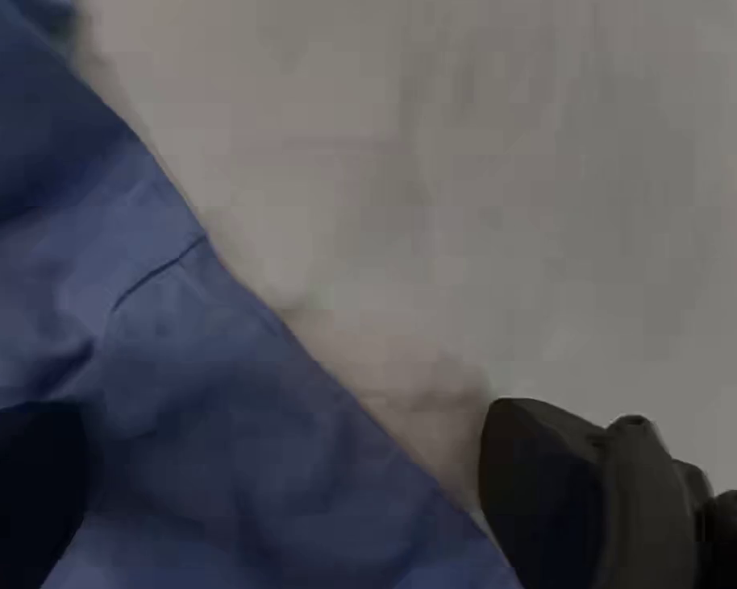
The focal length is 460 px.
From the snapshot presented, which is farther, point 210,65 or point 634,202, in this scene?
point 634,202

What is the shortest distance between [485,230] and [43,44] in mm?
103

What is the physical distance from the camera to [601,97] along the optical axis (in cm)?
11.0

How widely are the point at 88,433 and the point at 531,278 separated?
0.331ft

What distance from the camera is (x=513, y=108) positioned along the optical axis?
101mm

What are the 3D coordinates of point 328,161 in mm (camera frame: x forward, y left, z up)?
(88, 8, 26)

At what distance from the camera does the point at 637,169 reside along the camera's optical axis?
11.1cm

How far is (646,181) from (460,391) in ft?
0.26

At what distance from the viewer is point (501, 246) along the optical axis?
96mm

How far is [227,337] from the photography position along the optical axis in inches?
3.37

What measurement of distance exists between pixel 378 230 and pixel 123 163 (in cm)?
5.3

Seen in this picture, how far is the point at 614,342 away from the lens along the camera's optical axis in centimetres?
10.3

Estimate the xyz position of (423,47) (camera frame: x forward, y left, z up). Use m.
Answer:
(0.096, -0.015, 0.056)

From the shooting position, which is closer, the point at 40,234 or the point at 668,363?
the point at 40,234

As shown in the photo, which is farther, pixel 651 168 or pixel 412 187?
pixel 651 168

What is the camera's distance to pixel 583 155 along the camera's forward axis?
0.10 metres

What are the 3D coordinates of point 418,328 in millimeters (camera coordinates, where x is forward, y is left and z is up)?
(90, -10, -7)

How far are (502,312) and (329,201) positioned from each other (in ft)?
0.14

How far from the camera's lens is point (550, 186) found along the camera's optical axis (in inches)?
3.99

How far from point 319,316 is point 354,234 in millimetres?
17

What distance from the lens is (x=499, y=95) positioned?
0.10m
